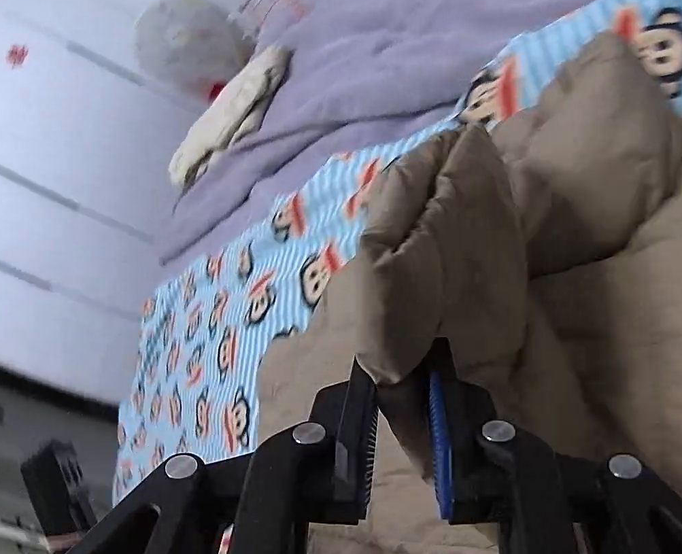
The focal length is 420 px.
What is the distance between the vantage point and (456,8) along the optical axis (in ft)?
1.257

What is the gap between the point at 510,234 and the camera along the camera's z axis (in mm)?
133

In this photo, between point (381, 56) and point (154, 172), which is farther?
point (154, 172)

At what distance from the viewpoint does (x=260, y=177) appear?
684mm

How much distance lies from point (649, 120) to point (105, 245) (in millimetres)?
1957

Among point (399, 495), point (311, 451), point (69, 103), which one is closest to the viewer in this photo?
point (311, 451)

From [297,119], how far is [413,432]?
0.550 meters

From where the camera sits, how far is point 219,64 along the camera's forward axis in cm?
186.3

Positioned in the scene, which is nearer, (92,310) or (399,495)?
(399,495)

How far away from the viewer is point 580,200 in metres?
0.166

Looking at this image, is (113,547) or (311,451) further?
(311,451)

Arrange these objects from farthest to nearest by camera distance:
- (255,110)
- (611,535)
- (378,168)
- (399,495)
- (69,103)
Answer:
(69,103)
(255,110)
(378,168)
(399,495)
(611,535)

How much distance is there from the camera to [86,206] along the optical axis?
1.629 m

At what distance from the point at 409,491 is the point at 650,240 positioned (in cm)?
19.1

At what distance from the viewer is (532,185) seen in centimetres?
17.6

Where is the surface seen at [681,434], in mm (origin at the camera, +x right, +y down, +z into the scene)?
(126, 64, 112)

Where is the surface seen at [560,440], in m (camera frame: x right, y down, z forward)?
(0.079, 0.063, 0.132)

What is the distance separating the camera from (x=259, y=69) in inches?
30.23

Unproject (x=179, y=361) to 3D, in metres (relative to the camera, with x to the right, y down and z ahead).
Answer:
(-0.292, 0.153, 0.700)

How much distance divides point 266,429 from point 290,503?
325 millimetres

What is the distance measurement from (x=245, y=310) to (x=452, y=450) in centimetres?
49.1

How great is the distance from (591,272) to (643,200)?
0.141ft

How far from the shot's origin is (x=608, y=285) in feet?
0.535
